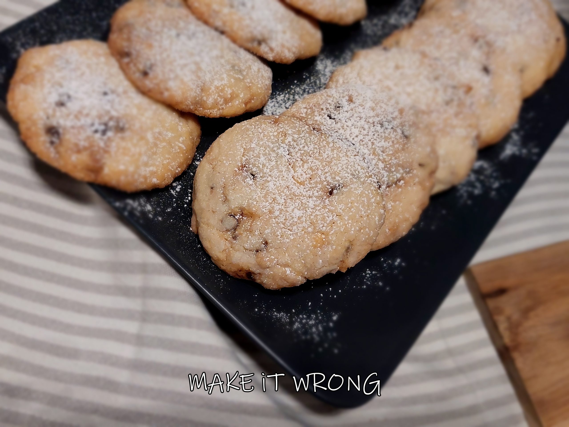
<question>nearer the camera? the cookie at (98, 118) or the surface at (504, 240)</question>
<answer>the cookie at (98, 118)</answer>
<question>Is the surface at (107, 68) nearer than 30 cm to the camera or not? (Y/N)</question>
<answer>Y</answer>
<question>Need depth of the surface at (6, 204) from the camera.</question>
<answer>26.5 cm</answer>
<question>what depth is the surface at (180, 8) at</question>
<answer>25.8 cm</answer>
